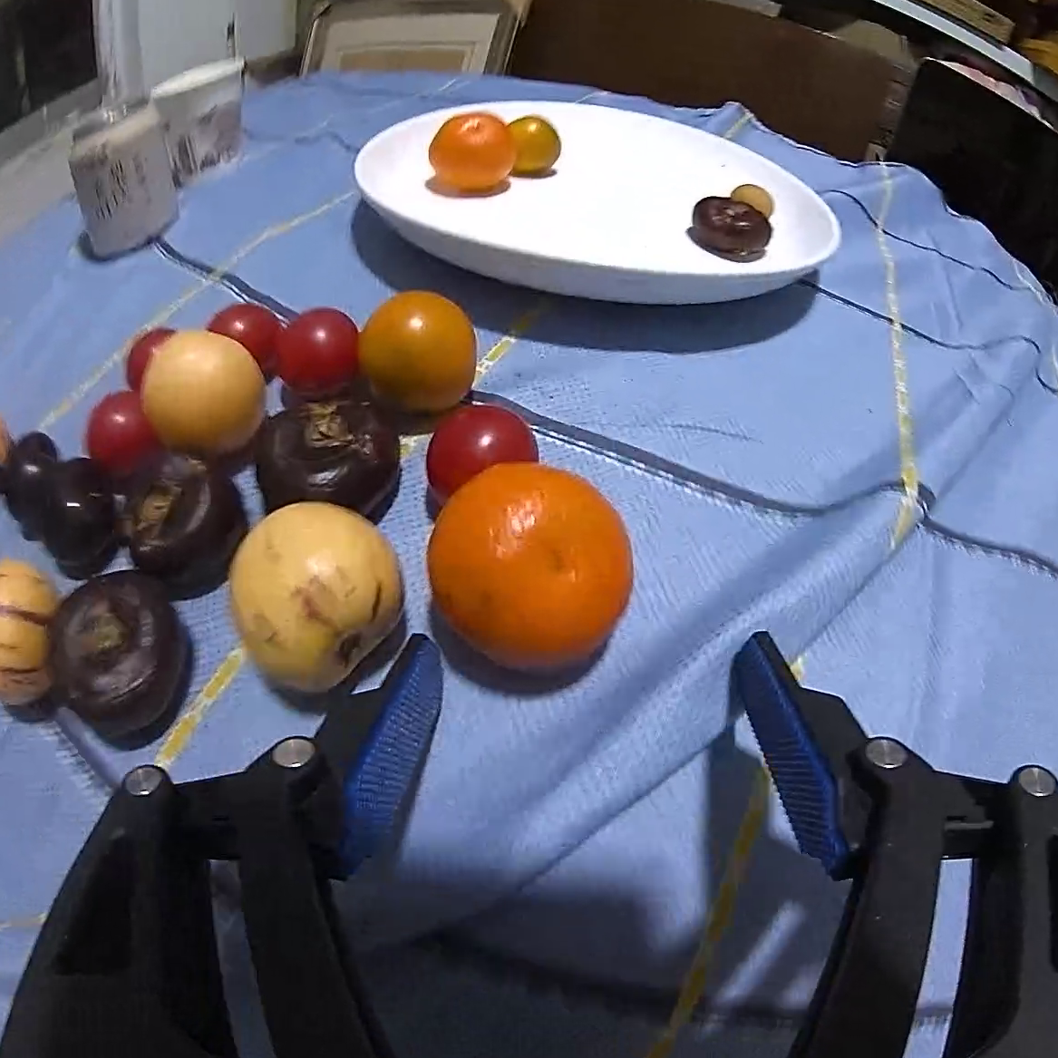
With the gripper camera fixed, should the yellow fruit at (315,576) be shifted right or left to centre it horizontally?
Right
If the yellow fruit at (315,576) were picked up and set down at the white plate at (601,228), which way would it have moved across the image: left or right?
Right
With the orange at (531,571) as reference, answer right or left: where is the yellow fruit at (315,576) in the image?
Left
Is the yellow fruit at (315,576) a place that the white plate at (601,228) reaches by moving closer to the camera or farther from the camera?
Closer
As seen in the frame, should the white plate at (601,228) be carried up or down to reach the yellow fruit at (315,576)?
Down
